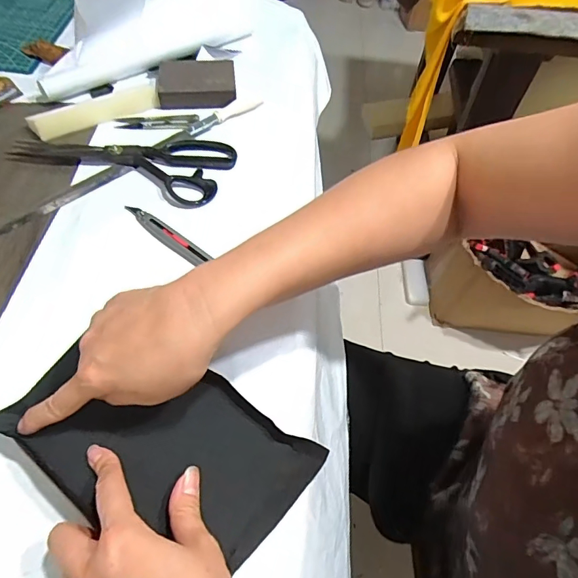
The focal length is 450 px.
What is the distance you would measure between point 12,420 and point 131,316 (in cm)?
12.9

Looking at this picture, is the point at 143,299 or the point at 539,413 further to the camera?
the point at 143,299

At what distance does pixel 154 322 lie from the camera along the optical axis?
28.4cm

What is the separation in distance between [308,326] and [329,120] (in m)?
1.733

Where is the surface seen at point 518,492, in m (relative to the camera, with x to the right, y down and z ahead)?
(0.120, 0.106, 0.233)

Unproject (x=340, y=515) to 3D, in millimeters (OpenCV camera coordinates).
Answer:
(43, 187, 371)

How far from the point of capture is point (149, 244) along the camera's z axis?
0.461 metres

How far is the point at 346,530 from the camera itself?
370mm

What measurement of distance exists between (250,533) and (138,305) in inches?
6.61

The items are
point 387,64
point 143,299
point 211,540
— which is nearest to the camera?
point 211,540

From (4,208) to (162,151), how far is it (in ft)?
0.583

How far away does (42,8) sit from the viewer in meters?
0.690

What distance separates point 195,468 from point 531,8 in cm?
88.4

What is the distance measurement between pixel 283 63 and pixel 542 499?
0.648 m

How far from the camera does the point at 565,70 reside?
0.838 metres

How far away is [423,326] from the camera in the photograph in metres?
1.259

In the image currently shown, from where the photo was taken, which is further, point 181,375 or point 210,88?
point 210,88

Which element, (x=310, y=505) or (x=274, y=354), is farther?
(x=274, y=354)

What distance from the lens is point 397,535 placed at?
0.420 m

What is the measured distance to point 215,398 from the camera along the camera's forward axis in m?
0.351

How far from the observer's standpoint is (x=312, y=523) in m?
0.337

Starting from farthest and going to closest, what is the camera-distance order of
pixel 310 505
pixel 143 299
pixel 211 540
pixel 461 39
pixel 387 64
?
pixel 387 64 → pixel 461 39 → pixel 310 505 → pixel 143 299 → pixel 211 540

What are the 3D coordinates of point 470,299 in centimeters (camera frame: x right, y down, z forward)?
(46.9, 2.8, 116.0)
